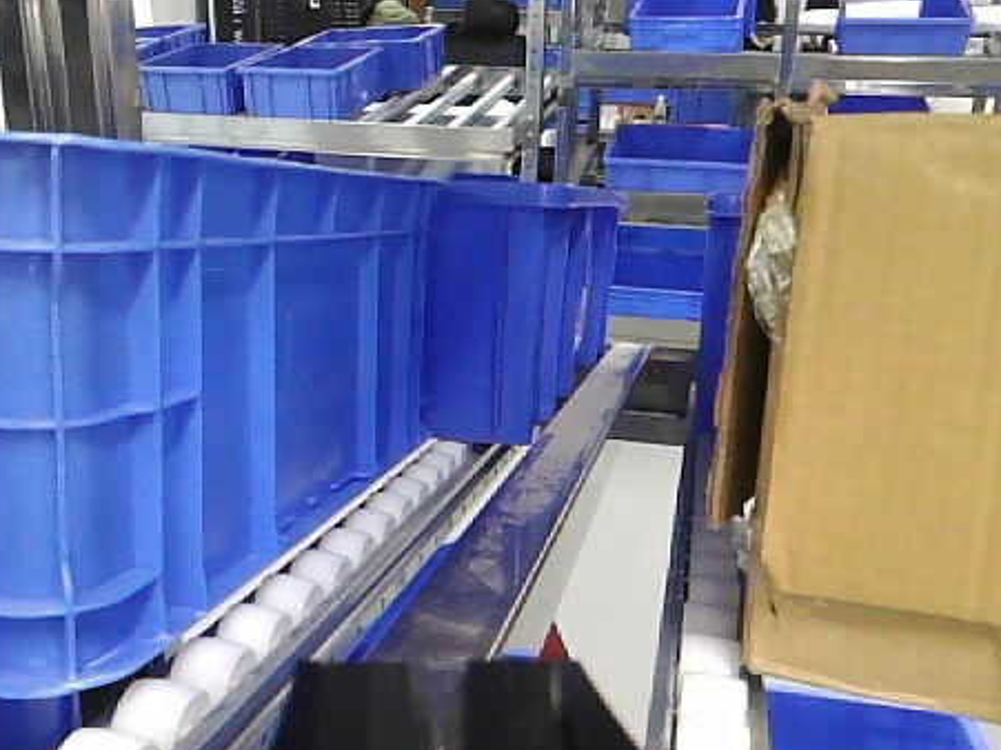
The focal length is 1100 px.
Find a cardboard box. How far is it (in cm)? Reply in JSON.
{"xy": [948, 371], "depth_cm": 38.7}
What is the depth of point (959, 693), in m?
0.412
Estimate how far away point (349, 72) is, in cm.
316.2
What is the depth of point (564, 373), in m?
0.909
